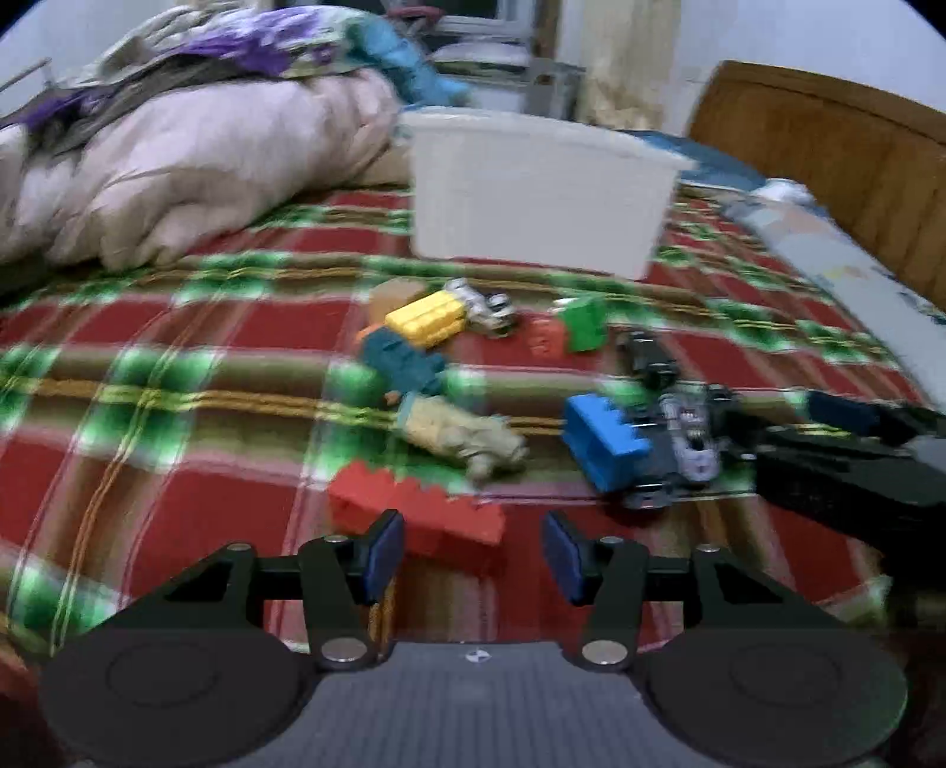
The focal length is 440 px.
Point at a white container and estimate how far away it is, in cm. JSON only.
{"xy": [504, 185], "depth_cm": 34.6}
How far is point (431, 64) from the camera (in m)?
1.697
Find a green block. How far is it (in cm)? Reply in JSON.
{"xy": [583, 315], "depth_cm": 27.6}
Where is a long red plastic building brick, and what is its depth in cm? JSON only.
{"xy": [458, 531], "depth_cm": 16.6}
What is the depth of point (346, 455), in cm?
21.2
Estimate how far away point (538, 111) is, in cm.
180.5
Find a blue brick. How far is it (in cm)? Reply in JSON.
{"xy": [606, 446], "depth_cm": 19.3}
